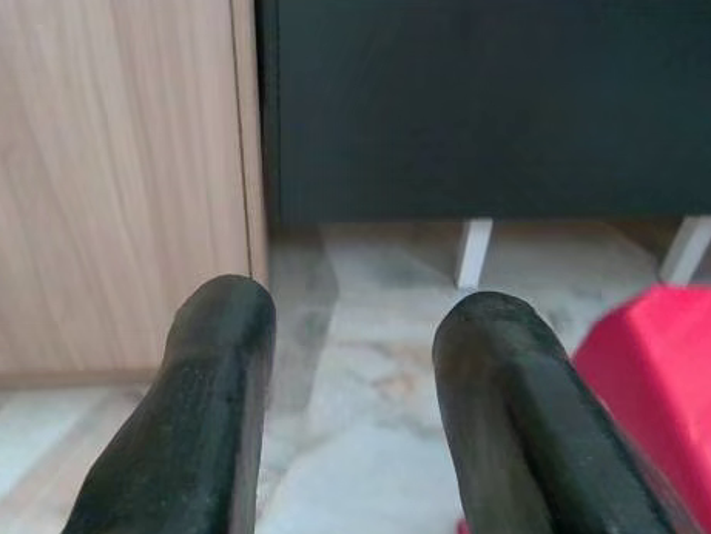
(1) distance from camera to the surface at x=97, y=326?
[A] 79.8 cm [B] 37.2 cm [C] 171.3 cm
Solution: [A] 79.8 cm
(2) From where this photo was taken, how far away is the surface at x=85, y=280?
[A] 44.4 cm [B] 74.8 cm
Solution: [B] 74.8 cm
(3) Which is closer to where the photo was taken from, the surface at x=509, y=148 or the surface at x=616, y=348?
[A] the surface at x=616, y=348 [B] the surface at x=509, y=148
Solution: [A] the surface at x=616, y=348
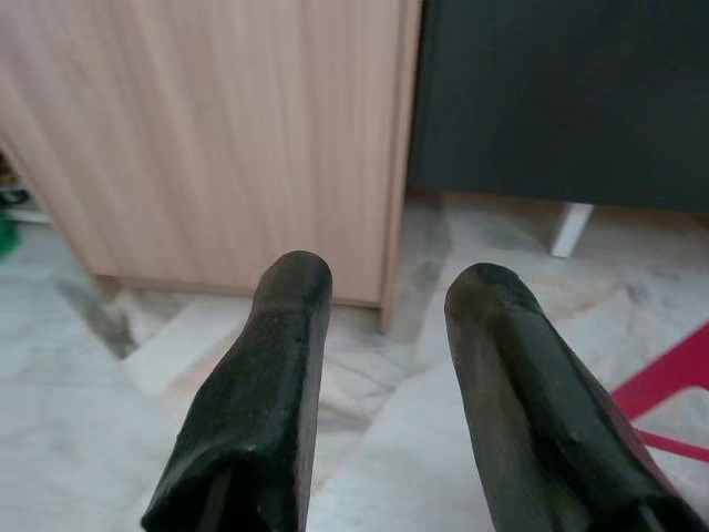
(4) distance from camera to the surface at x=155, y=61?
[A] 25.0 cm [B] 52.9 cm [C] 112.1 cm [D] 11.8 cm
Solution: [B] 52.9 cm
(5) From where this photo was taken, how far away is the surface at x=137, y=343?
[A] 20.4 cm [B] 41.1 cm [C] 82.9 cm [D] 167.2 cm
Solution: [C] 82.9 cm
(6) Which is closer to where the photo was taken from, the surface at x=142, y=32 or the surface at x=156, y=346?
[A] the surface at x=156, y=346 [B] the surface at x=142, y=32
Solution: [B] the surface at x=142, y=32
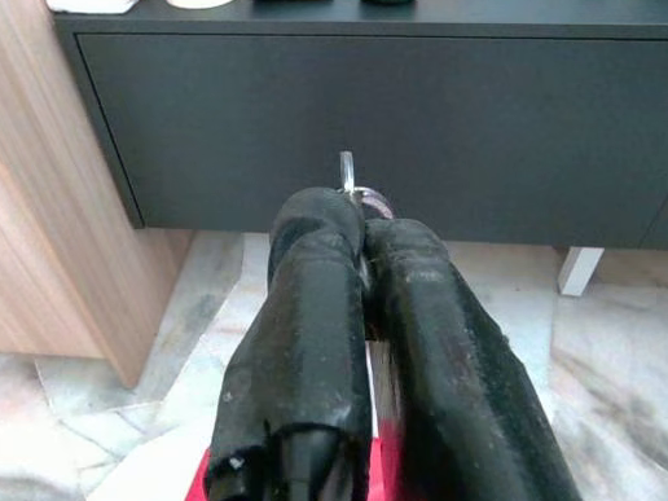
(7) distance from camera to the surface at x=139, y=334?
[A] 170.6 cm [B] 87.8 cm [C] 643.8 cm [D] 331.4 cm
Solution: [B] 87.8 cm
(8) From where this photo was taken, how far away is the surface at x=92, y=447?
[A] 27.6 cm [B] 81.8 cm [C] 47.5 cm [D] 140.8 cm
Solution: [B] 81.8 cm
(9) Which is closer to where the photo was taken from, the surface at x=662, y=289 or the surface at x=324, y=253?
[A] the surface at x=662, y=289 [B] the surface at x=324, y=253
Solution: [B] the surface at x=324, y=253
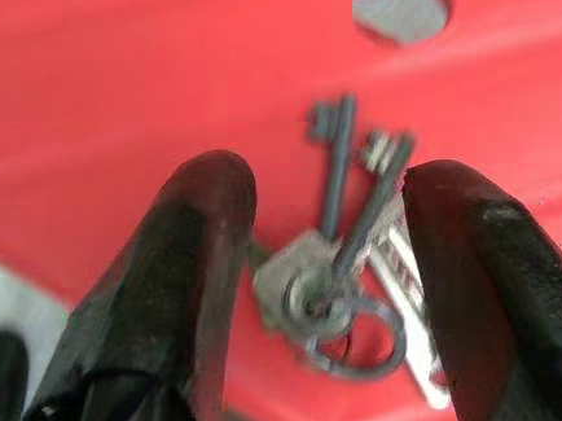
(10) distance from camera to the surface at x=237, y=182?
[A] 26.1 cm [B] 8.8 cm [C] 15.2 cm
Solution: [B] 8.8 cm
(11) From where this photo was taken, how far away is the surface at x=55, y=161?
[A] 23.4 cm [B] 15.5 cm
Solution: [B] 15.5 cm
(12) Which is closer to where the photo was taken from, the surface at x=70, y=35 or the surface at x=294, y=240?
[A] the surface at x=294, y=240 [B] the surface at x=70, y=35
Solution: [A] the surface at x=294, y=240
